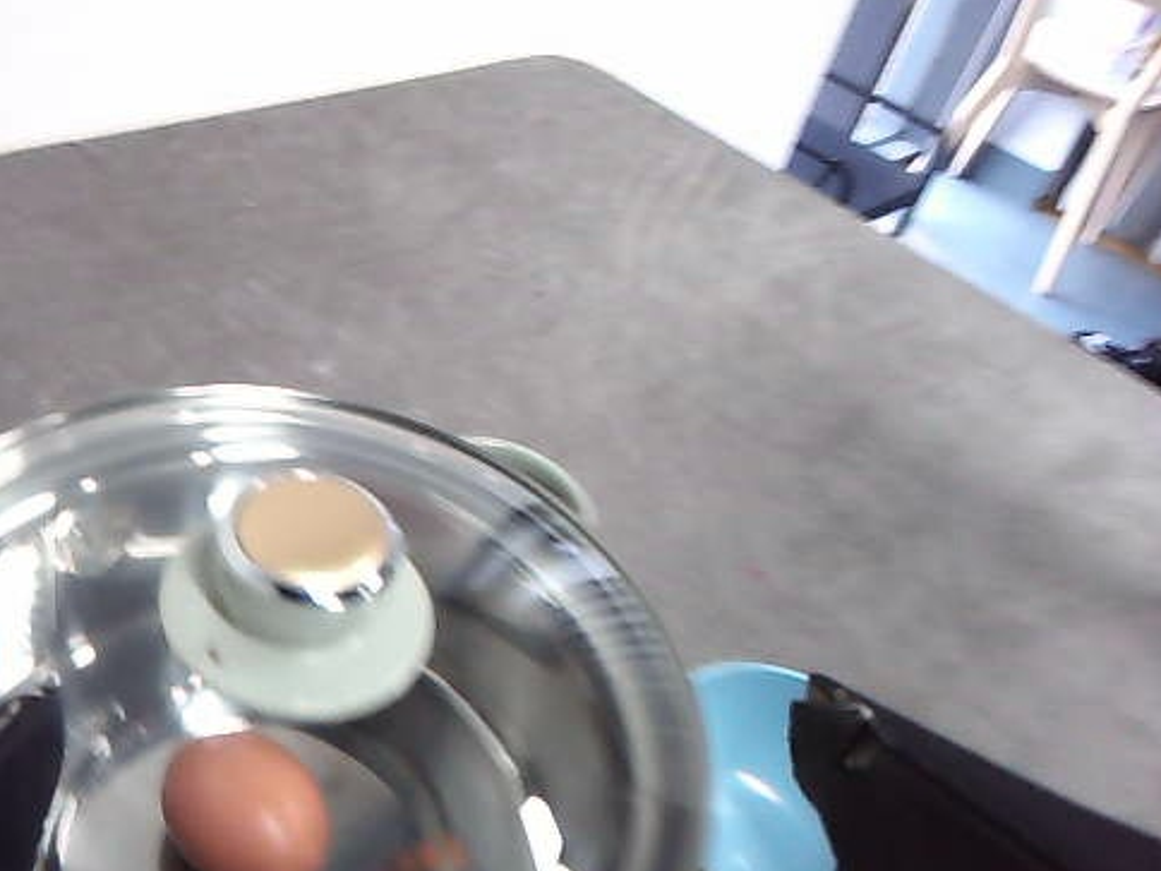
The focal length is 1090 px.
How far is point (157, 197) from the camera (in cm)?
74.7
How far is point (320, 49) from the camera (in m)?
0.90
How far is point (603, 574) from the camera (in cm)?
38.2
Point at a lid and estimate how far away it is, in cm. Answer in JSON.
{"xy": [205, 560], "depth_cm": 29.7}
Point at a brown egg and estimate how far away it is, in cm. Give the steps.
Position in the image: (248, 817)
Endpoints: (170, 762), (324, 865)
Size in the image = sqrt((324 - 170)**2 + (865 - 762)**2) = 185 px
True size ~ 6.0 cm
Depth = focal length * true size / size in the image = 1090 * 6.0 / 185 = 35.4 cm
